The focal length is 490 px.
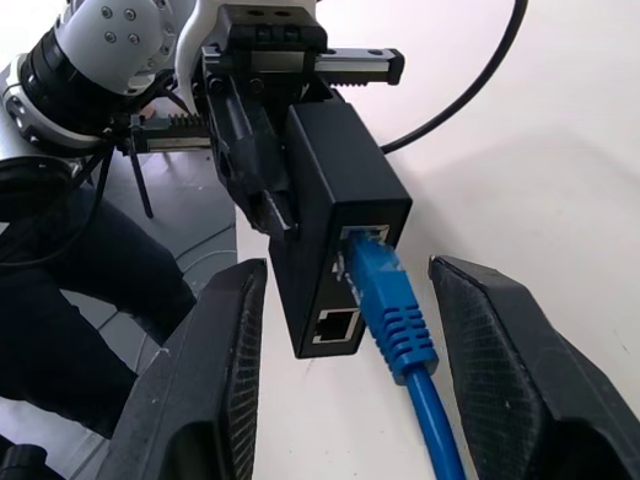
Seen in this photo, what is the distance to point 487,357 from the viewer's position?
75 mm

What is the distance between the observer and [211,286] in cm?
8.2

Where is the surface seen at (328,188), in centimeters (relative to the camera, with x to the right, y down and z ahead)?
(0.2, -1.1, 10.7)

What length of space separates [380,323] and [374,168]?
0.125 ft

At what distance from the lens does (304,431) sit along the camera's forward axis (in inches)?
8.49

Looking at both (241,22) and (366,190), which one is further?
(241,22)

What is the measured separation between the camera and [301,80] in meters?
0.16

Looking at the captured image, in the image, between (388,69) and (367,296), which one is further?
(388,69)

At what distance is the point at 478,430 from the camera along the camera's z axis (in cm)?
7.7

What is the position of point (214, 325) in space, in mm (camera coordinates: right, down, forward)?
(-16, 13, 71)

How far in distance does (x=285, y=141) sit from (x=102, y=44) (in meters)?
0.15

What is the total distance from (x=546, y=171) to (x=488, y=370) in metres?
0.22

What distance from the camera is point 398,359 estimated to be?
8.8cm

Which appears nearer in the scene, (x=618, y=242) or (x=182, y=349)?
(x=182, y=349)

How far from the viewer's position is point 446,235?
0.850 ft

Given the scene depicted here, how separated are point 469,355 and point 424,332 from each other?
0.035 feet

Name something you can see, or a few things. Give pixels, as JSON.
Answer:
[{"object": "blue Ethernet cable", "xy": [398, 327]}]

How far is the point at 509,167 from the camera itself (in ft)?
0.90
